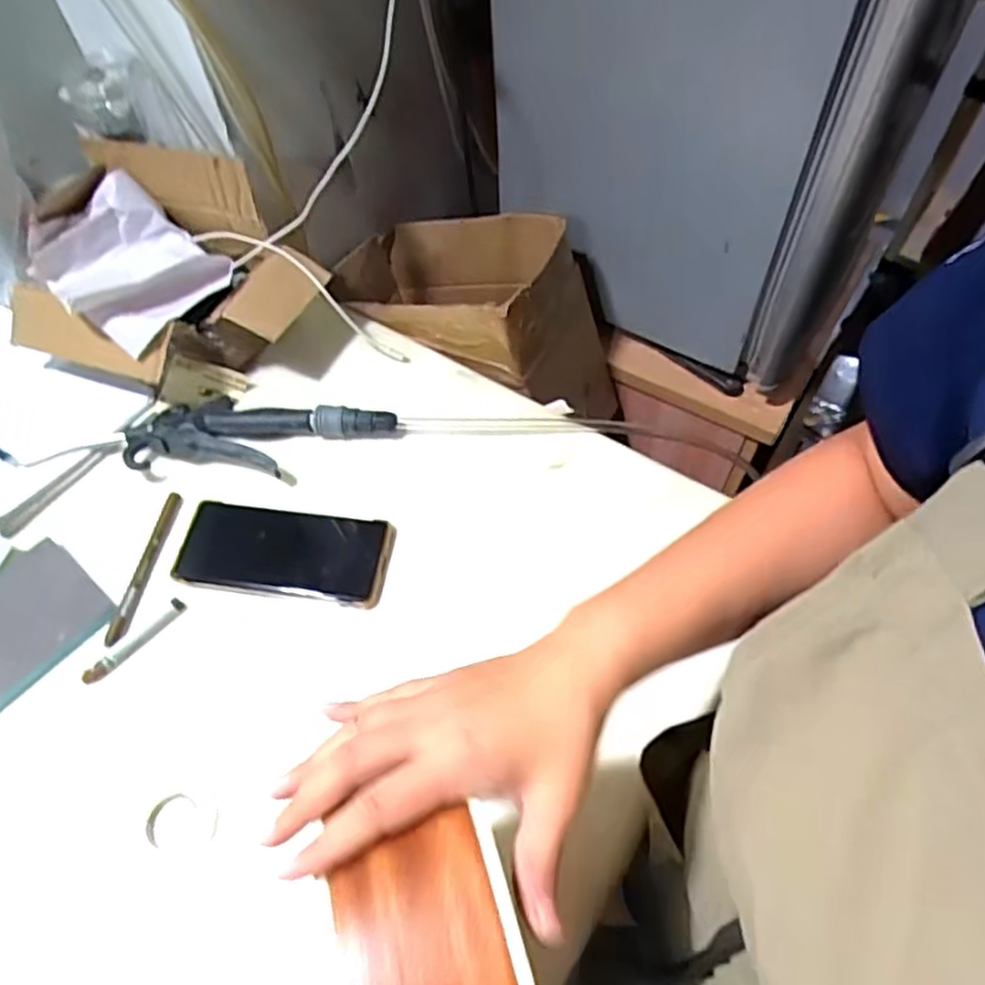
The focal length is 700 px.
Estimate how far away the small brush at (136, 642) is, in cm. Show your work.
Edge pixels: (84, 683), (183, 602)
True size across the line of sight ≈ 9.5 cm
Apparent size = √((183 − 84)² + (683 − 602)²) = 128 px
Depth = focal length × true size / apparent size = 700 × 9.5 / 128 = 52.0 cm
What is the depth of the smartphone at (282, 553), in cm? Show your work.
Edge pixels: (184, 539), (387, 566)
True size across the line of sight ≈ 16.4 cm
Apparent size = √((387 − 184)² + (566 − 539)²) = 205 px
Depth = focal length × true size / apparent size = 700 × 16.4 / 205 = 56.0 cm
